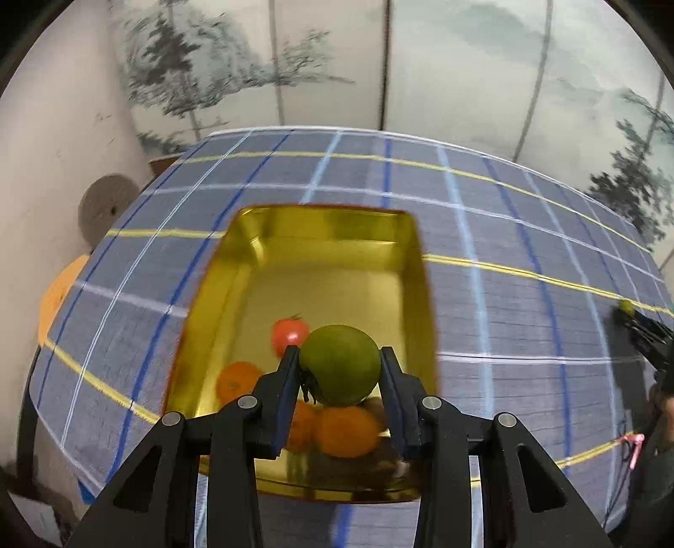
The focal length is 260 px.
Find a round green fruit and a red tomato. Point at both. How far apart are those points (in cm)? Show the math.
Round green fruit: at (340, 362), depth: about 9.7 cm
Red tomato: at (291, 330), depth: about 18.5 cm
Gap in the image plane: about 3.5 cm
Depth gap = 18.5 - 9.7 = 8.8 cm
Distance = sqrt(gap in the image plane^2 + depth gap^2) = sqrt(3.5^2 + 8.8^2) = 9.5 cm
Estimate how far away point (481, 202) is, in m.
0.33
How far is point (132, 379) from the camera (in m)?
0.18
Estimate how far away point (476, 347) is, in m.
0.20
